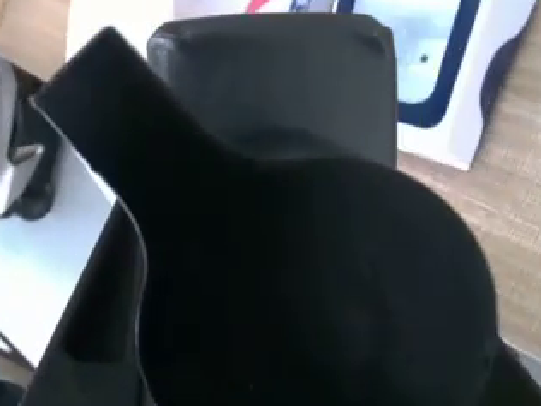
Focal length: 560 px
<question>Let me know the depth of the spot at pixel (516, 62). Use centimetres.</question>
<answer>34.4 centimetres</answer>
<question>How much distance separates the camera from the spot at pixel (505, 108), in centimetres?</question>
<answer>34.5 centimetres</answer>
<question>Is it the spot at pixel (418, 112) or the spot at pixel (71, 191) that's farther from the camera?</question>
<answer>the spot at pixel (71, 191)</answer>
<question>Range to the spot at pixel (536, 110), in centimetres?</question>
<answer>33.6 centimetres</answer>
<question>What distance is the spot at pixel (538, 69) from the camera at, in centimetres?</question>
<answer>33.7 centimetres</answer>
